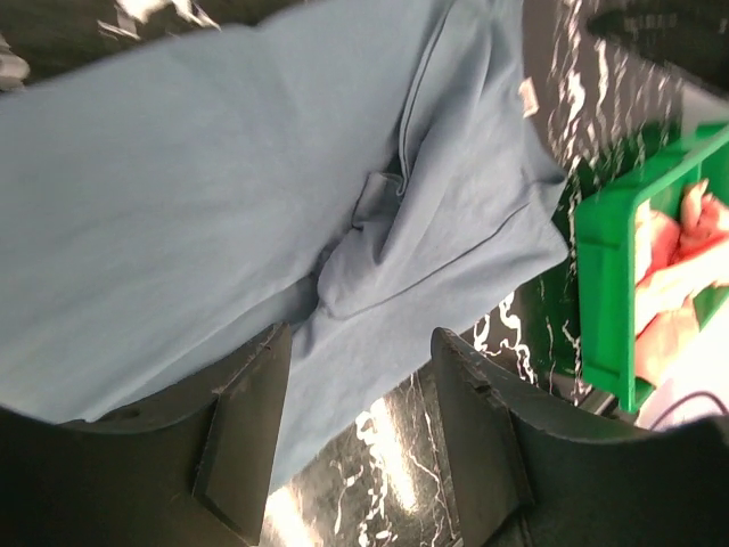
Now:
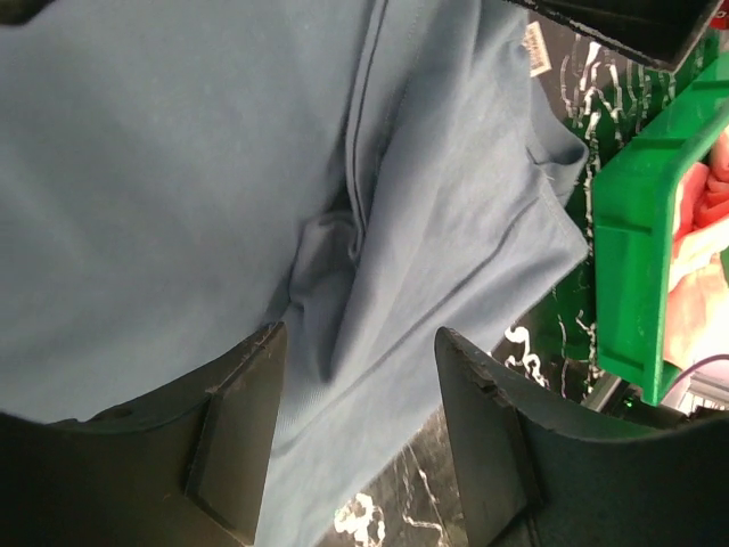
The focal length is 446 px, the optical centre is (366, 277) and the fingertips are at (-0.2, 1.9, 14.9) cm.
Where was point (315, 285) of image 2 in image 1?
[371, 218]
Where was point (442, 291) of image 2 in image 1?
[454, 253]
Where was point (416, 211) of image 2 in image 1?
[437, 186]
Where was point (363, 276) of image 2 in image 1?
[399, 221]
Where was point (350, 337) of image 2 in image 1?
[387, 260]
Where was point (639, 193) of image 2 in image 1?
[609, 218]
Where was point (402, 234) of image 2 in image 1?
[426, 200]
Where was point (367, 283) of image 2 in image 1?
[401, 226]
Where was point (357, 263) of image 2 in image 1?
[396, 211]
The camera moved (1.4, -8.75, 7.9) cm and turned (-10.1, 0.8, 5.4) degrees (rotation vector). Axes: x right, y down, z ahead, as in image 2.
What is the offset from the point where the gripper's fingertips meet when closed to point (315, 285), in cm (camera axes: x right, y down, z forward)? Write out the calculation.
Match in image 1: (371, 218)
Lens distortion: small
Corrected for the turn = (371, 218) rotated by (10.1, -0.8, -5.4) degrees = (355, 135)
Parallax in y = 135 - 285 = -150 px
Pixels from centre = 135 - 277 = -142 px
Depth = (focal length * move down - pixels from centre * move ahead) / parallax = (446 * (-8.75) - (-142) * 7.9) / (-150) = (-3902.5 - (-1121.8)) / (-150) = -2780.7 / (-150) = 18.5 cm
Right of the camera = (x - centre x) * depth / focal length = (315 - 366) * 18.5 / 446 = -2.1 cm
Down from the camera = (y - centre y) * depth / focal length = (285 - 277) * 18.5 / 446 = 0.3 cm
From the fingertips = (right, down, depth) - fingertips = (-2.1, 0.3, 18.5) - (-0.2, 1.9, 14.9) = (-1.9, -1.6, 3.6) cm
Between the fingers? no
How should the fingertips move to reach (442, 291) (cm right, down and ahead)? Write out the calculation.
Match in image 1: (454, 253)
Lens distortion: small
Corrected for the turn = (454, 253) rotated by (10.1, -0.8, -5.4) degrees = (443, 165)
Parallax in y = 165 - 291 = -126 px
Pixels from centre = 165 - 277 = -112 px
Depth = (focal length * move down - pixels from centre * move ahead) / parallax = (446 * (-8.75) - (-112) * 7.9) / (-126) = (-3902.5 - (-884.8)) / (-126) = -3017.7 / (-126) = 23.9 cm
Right of the camera = (x - centre x) * depth / focal length = (442 - 366) * 23.9 / 446 = 4.1 cm
Down from the camera = (y - centre y) * depth / focal length = (291 - 277) * 23.9 / 446 = 0.8 cm
From the fingertips = (right, down, depth) - fingertips = (4.1, 0.8, 23.9) - (-0.2, 1.9, 14.9) = (4.3, -1.1, 9.0) cm
Between the fingers? no
